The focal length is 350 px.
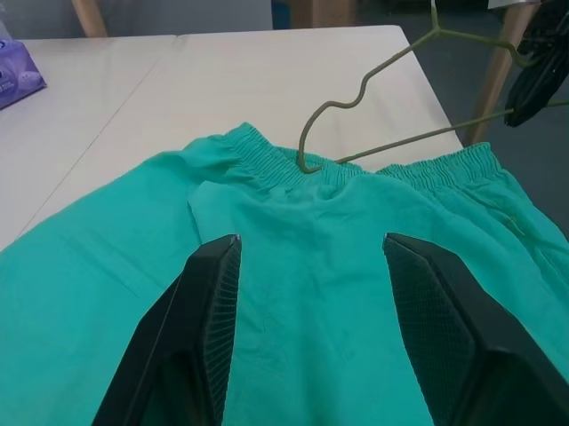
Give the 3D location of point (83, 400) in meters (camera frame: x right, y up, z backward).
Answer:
(-0.101, -0.093, -0.174)

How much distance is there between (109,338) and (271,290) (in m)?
0.094

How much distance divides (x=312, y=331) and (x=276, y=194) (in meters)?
0.110

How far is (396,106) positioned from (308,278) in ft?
0.823

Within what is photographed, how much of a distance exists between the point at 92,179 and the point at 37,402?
205 mm

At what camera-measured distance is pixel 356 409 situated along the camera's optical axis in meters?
0.160

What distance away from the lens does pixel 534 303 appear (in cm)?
19.0

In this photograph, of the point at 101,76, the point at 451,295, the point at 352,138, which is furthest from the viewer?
the point at 101,76

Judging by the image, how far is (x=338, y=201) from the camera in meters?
0.233

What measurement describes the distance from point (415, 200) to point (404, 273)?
148mm

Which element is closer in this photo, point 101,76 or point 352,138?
point 352,138

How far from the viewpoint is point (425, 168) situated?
0.877 feet

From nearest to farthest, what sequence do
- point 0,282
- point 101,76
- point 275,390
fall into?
1. point 275,390
2. point 0,282
3. point 101,76

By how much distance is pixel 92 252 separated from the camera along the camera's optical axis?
23.5 centimetres

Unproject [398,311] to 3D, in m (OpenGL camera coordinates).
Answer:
(0.031, -0.026, -0.097)

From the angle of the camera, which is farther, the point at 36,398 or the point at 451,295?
the point at 36,398

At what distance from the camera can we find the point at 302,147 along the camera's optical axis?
31.8cm

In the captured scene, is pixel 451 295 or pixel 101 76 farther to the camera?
pixel 101 76

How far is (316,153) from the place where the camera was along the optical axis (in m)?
0.323

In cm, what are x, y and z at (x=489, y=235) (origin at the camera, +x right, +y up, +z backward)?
(13.3, -1.3, -22.8)

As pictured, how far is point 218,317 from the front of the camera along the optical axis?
72mm

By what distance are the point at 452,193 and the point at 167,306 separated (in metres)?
0.235

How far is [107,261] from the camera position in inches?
9.07
